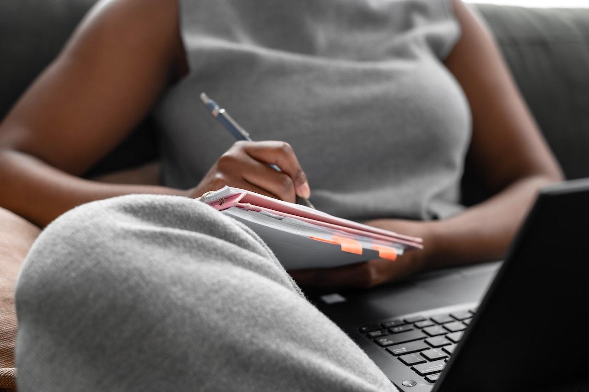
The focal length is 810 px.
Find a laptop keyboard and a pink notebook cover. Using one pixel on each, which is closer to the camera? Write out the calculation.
Laptop keyboard: at (421, 340), depth ~ 71.6 cm
Pink notebook cover: at (304, 215), depth ~ 63.9 cm
Compare the depths: 63.9 < 71.6
Answer: pink notebook cover
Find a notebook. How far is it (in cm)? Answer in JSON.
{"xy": [308, 231], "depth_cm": 64.8}
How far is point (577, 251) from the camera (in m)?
0.520
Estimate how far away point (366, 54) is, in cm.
102.5
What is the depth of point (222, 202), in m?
0.622
